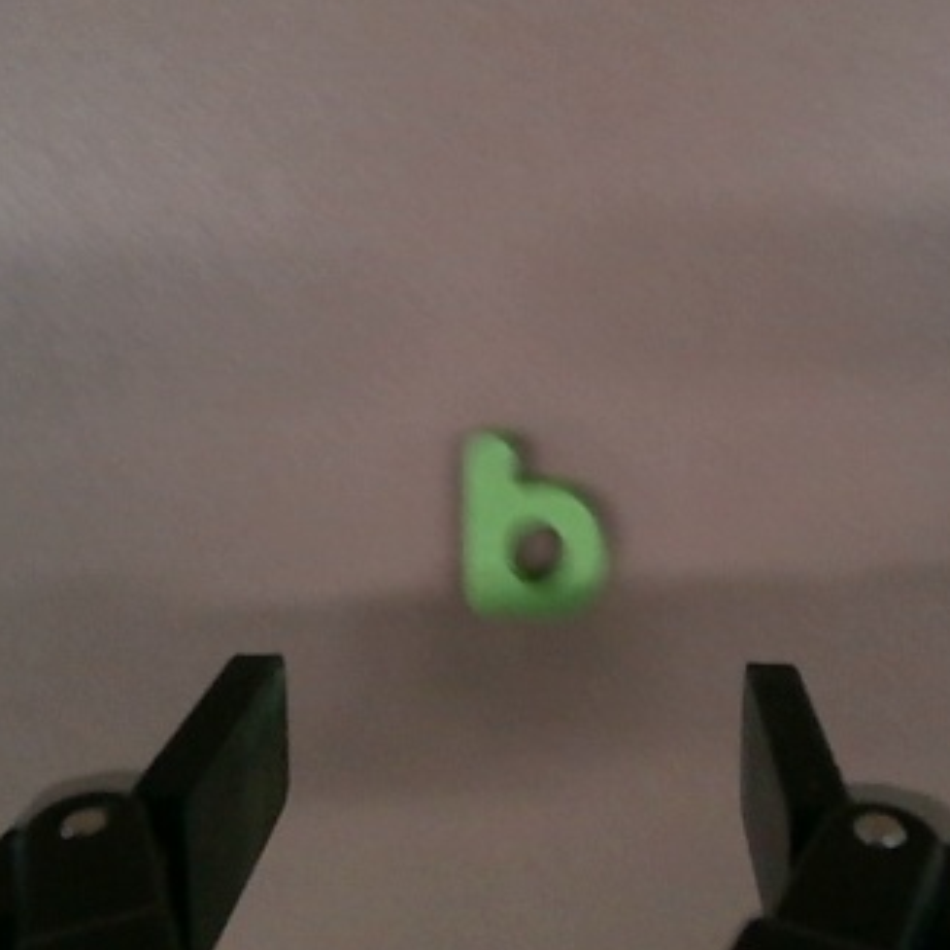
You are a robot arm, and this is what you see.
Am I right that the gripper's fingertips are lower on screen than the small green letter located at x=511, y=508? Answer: Yes.
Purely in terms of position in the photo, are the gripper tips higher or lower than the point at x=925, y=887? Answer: Higher.
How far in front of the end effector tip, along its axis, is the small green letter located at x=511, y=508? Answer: Roughly 43 millimetres.
